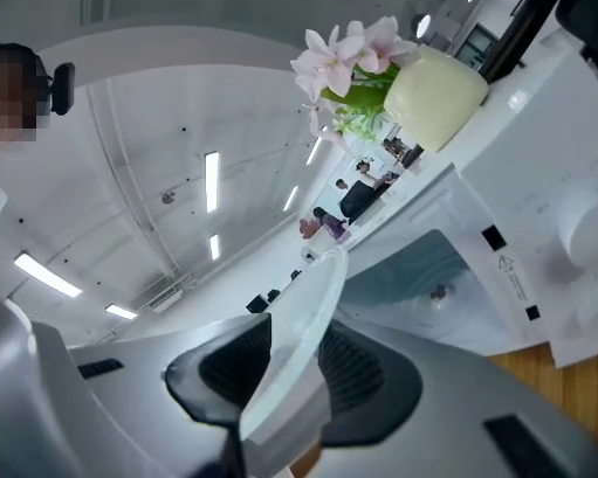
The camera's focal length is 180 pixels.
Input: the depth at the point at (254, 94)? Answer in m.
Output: approx. 2.140 metres
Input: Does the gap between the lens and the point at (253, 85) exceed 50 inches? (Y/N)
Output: Y
